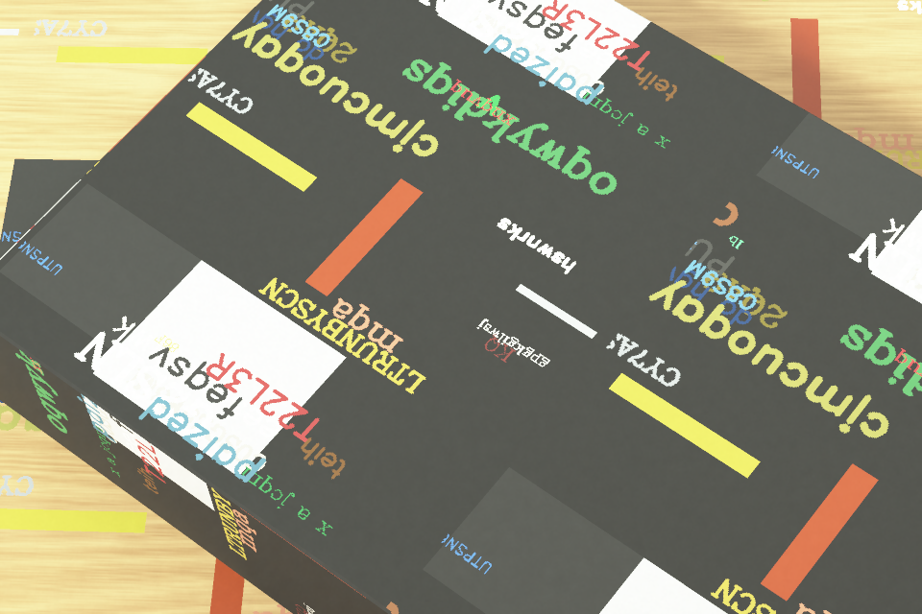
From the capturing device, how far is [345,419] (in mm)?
617

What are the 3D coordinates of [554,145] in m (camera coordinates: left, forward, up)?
(-0.027, 0.660, 0.046)

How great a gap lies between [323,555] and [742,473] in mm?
112

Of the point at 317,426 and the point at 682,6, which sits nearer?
the point at 317,426

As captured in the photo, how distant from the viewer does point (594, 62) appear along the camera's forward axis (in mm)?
674

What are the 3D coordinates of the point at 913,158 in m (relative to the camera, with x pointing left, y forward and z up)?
(-0.142, 0.721, 0.046)

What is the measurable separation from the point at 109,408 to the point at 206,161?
83 millimetres

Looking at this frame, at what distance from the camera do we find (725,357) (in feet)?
2.041

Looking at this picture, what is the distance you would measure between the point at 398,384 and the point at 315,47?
4.62 inches

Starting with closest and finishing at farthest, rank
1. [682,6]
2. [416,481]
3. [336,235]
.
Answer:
[416,481] → [336,235] → [682,6]

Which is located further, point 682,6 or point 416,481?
point 682,6

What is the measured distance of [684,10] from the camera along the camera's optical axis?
75.5 centimetres

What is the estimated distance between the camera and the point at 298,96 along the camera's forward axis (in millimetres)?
673

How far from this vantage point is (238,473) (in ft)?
2.003

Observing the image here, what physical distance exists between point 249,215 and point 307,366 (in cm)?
5.3

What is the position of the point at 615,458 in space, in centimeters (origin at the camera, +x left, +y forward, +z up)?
(-4.1, 60.8, -4.0)

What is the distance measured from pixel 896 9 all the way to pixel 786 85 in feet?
0.158

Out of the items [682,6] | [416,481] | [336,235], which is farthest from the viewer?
[682,6]

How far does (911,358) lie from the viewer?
0.619 metres

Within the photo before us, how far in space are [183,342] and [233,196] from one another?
4.9 cm

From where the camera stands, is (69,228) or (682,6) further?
(682,6)

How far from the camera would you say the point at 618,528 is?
0.598 metres

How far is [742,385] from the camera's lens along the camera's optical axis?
0.617 m
